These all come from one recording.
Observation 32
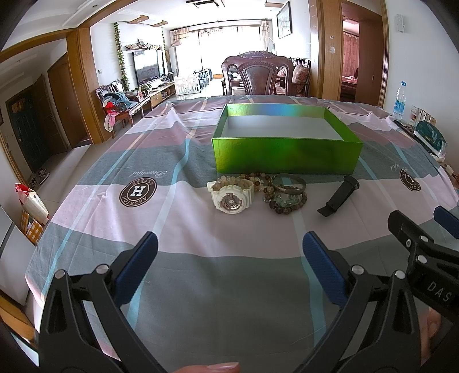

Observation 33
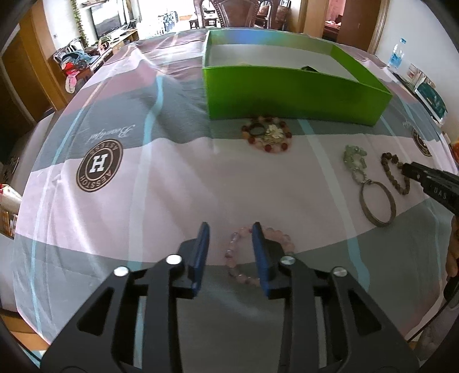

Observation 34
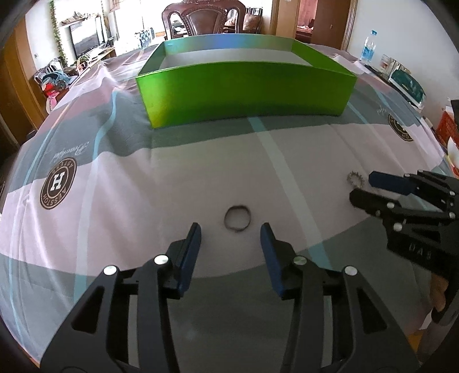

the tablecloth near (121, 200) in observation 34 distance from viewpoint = 13.9 cm
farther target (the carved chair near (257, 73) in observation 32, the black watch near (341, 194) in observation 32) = The carved chair
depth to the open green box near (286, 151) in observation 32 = 28.0 cm
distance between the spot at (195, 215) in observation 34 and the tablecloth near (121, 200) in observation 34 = 7.4 cm
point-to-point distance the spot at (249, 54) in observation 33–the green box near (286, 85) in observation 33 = 19.2 cm
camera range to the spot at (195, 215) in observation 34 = 13.6 cm
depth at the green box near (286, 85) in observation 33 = 16.7 cm
